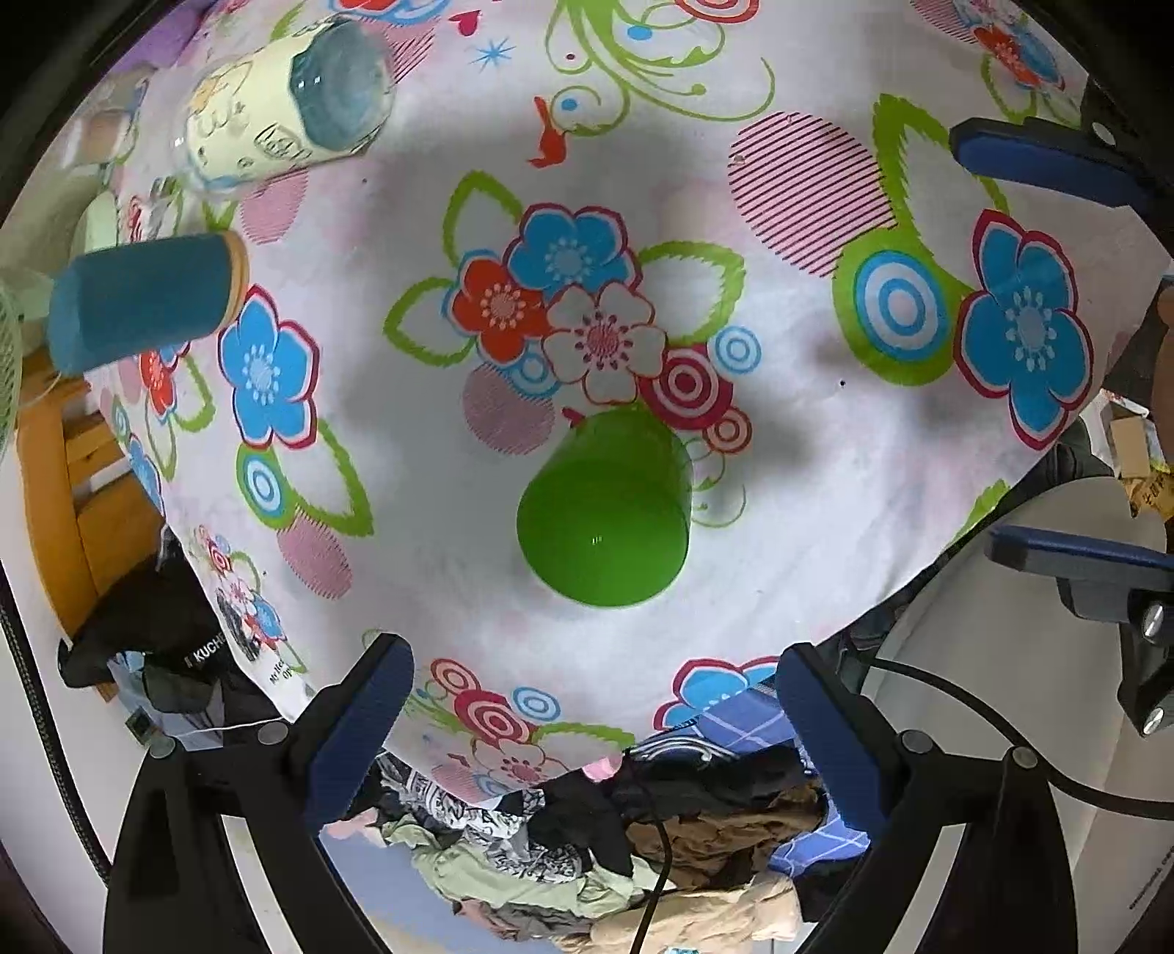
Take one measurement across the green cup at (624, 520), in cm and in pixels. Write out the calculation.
Real size ≈ 4.7 cm
Edge pixels: (550, 459), (682, 567)
Size in the image = √((682 - 550)² + (567 - 459)²) = 171 px
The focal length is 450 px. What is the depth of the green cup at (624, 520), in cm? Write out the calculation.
Depth = focal length · real size / size in the image = 450 · 4.7 / 171 = 12.4 cm
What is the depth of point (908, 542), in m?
0.149
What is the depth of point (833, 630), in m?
0.173
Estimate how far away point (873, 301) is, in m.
0.117
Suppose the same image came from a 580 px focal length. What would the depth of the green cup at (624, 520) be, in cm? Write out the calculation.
Depth = focal length · real size / size in the image = 580 · 4.7 / 171 = 15.9 cm
